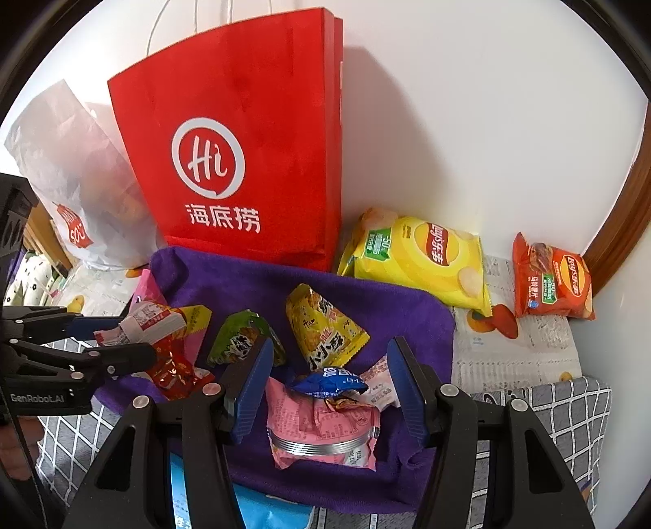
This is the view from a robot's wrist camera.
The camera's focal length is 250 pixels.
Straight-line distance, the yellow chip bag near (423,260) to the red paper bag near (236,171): 20.9cm.
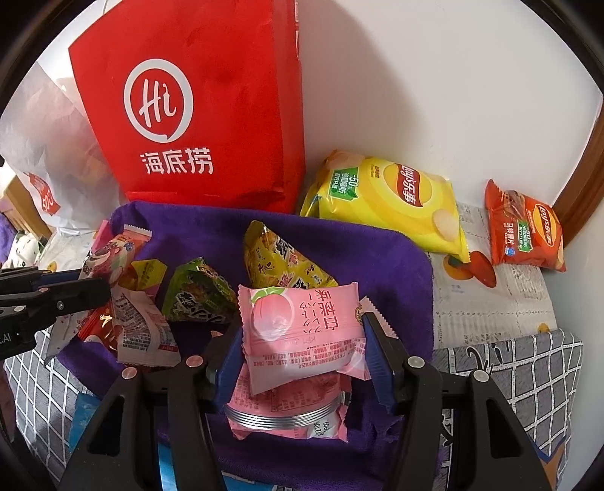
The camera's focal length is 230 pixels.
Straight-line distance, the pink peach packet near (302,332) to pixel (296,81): 20.5cm.
